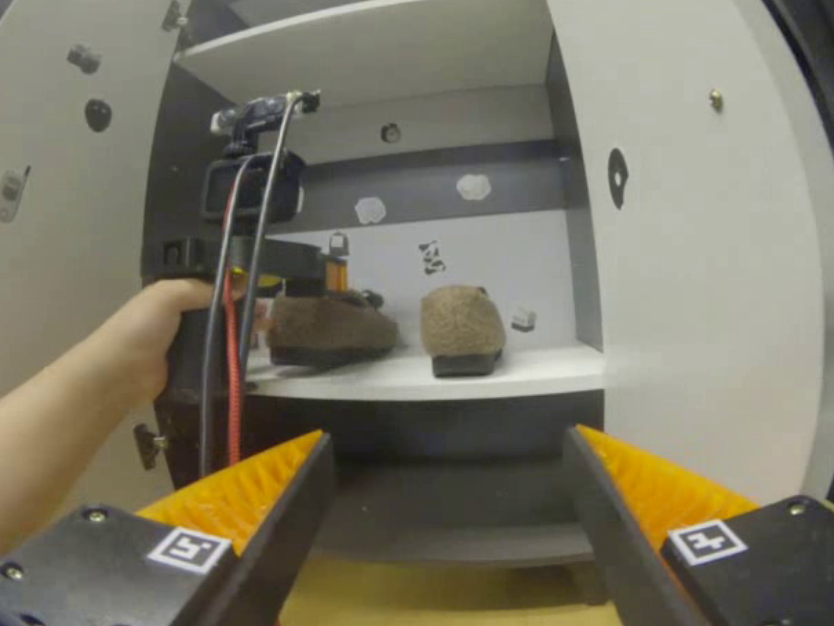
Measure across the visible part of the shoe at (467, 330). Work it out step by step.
Physical size: about 7.1 cm
Edges: (421, 333), (502, 329)
Apparent size = sqrt((502 - 421)^2 + (333 - 329)^2) = 81 px
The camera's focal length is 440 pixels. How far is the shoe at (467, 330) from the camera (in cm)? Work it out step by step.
Depth = focal length * physical size / apparent size = 440 * 7.1 / 81 = 38.6 cm
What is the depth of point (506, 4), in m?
0.442
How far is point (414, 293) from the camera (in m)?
0.648
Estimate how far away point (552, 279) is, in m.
0.623
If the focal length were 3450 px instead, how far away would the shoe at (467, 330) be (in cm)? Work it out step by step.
Depth = focal length * physical size / apparent size = 3450 * 7.1 / 81 = 302.4 cm
